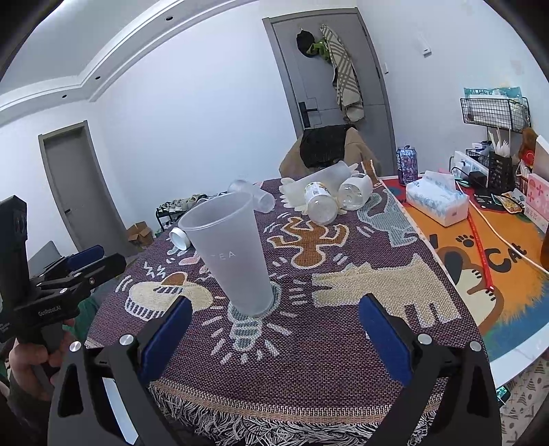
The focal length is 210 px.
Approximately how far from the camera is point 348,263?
31.1 centimetres

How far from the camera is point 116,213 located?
226.0cm

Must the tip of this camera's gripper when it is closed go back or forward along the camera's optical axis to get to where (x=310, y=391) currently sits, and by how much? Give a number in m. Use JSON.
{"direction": "forward", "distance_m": 0.034}

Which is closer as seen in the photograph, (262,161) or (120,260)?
(120,260)

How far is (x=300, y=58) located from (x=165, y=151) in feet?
5.355

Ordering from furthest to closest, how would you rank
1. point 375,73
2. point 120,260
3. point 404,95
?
point 375,73 > point 404,95 > point 120,260

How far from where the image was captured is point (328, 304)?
257 millimetres

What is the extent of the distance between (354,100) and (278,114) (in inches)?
26.50

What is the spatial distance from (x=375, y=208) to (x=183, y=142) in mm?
2030

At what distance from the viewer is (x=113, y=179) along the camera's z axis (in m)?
2.166

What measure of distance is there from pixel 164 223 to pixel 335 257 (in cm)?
233.7

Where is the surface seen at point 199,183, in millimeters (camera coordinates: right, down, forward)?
(-783, -549, 2070)

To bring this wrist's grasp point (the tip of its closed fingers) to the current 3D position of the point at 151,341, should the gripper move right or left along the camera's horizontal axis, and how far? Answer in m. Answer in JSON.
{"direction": "left", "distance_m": 0.051}

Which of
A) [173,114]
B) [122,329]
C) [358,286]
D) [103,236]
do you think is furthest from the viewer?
[103,236]

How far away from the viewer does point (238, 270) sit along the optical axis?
225 mm

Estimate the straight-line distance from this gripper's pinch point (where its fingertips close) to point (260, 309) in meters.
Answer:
0.155

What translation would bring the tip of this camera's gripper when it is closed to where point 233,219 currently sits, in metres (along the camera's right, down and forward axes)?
(-0.039, -0.051, 0.063)

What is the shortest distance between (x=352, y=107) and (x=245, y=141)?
0.994 meters

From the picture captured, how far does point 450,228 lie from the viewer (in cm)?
31.1

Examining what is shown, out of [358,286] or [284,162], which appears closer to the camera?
[358,286]

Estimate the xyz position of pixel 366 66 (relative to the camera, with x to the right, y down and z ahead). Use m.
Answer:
(0.793, -1.454, 1.248)

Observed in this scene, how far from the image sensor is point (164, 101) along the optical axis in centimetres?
162.8

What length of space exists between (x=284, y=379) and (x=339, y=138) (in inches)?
42.25

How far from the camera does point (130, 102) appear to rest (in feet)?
5.316

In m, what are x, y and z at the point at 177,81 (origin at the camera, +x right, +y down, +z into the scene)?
(-0.958, -1.527, 1.512)

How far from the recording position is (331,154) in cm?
102.4

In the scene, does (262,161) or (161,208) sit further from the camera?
(161,208)
